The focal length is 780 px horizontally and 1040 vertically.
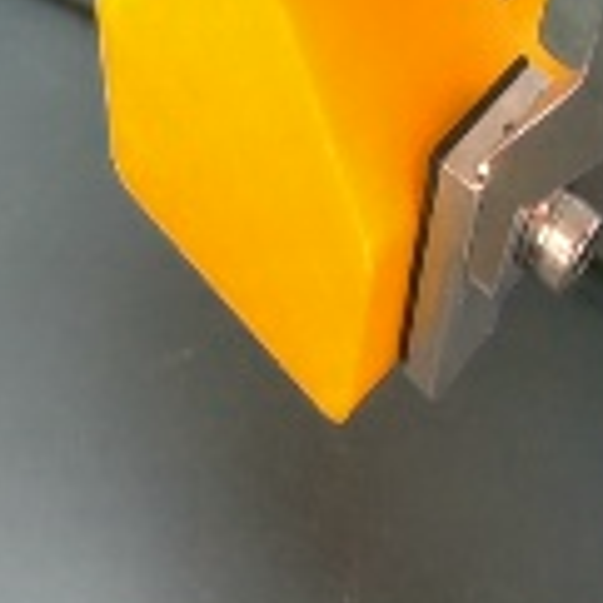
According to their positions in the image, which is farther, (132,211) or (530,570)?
(132,211)

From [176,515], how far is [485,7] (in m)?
0.14

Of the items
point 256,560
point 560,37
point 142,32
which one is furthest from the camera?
point 256,560

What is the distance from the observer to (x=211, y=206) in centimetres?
14.2

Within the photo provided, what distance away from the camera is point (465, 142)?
0.11 metres

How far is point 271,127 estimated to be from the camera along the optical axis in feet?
0.40

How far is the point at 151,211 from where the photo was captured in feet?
0.53

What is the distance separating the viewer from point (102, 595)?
0.21 meters

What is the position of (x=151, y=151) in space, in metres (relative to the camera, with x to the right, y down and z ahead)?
(-0.029, -0.021, 0.149)

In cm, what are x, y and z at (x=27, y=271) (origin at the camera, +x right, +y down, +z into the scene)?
(-9.2, -0.7, 25.8)

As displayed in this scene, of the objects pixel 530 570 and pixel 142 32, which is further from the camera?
pixel 530 570

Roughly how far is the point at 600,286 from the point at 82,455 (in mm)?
180

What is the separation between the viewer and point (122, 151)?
15.7 cm

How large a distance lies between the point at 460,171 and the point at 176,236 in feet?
0.22

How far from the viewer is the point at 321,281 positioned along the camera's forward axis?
12.7cm

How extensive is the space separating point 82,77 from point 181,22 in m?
0.20

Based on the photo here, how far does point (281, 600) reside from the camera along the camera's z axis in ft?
0.70

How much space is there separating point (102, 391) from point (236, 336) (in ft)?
0.15

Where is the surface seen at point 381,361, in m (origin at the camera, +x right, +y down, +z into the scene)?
(0.014, 0.008, 0.137)

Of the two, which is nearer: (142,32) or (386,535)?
(142,32)

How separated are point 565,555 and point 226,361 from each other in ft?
0.36

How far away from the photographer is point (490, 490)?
0.769 ft

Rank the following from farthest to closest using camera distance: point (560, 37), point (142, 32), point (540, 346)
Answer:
point (540, 346) > point (142, 32) > point (560, 37)
